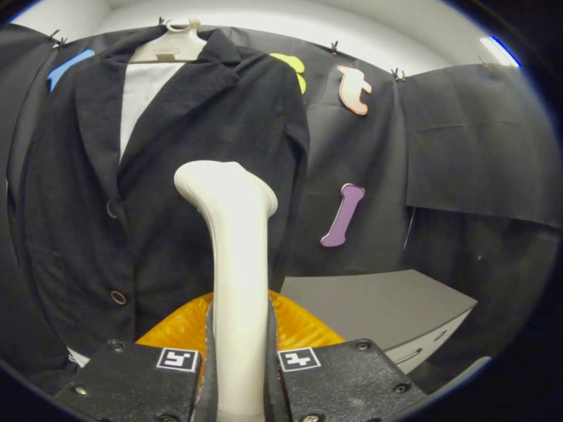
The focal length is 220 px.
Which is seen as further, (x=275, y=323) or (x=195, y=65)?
(x=195, y=65)

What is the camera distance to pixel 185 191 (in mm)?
131

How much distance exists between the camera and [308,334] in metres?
0.086

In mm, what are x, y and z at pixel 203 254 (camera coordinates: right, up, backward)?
(-84, -56, -226)

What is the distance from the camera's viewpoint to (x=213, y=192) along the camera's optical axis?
0.126 m

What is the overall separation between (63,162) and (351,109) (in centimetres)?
92.3

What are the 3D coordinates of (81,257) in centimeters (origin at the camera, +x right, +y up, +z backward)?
(-22.4, -6.7, -16.6)

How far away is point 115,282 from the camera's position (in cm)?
18.2

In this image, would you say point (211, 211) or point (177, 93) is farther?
point (177, 93)

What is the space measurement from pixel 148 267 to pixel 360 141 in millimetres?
878

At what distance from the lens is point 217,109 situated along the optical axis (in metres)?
0.220

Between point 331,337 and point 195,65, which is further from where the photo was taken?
point 195,65

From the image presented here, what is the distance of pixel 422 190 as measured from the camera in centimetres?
79.3

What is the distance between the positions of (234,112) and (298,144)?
3.60 inches

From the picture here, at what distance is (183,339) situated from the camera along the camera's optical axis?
0.075 metres

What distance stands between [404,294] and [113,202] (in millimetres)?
599

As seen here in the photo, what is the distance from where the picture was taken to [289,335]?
3.40 inches
